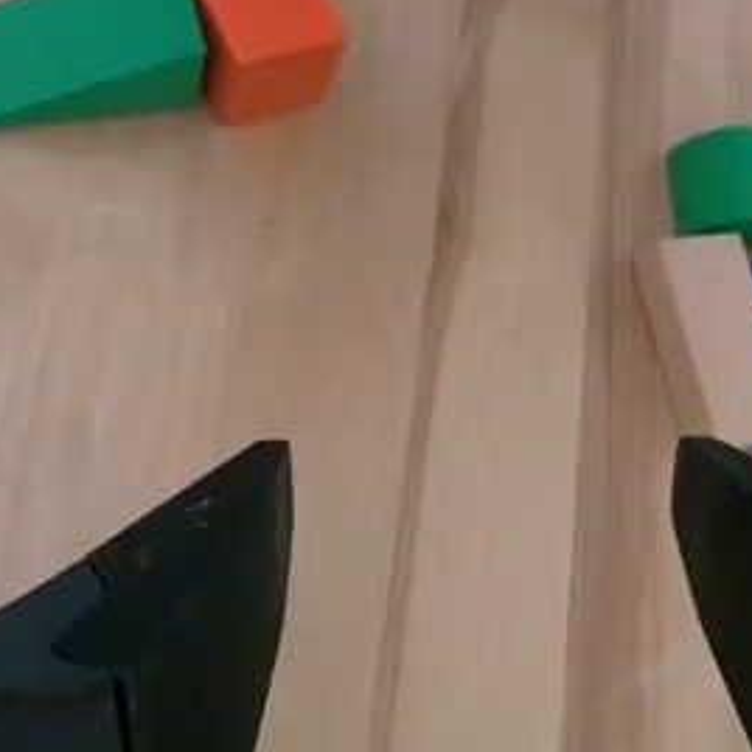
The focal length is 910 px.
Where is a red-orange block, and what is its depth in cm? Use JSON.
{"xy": [270, 23], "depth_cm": 21.8}
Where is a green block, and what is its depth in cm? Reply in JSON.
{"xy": [85, 49], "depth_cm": 21.5}
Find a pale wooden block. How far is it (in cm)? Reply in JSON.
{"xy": [702, 298], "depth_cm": 25.2}
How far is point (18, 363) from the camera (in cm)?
20.4
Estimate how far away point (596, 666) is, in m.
0.225
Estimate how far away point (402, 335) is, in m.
0.236
